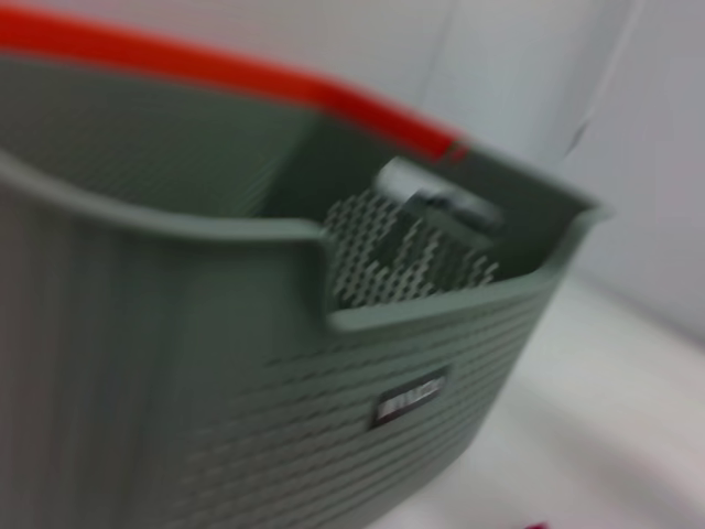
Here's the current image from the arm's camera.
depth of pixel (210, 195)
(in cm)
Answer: Around 49 centimeters
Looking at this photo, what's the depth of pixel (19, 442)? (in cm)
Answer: Around 19 centimeters
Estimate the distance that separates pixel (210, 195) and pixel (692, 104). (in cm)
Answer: Around 67 centimeters
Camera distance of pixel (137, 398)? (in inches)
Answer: Around 7 inches
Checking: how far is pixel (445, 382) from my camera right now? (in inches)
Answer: Around 13 inches
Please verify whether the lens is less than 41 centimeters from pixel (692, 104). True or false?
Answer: False
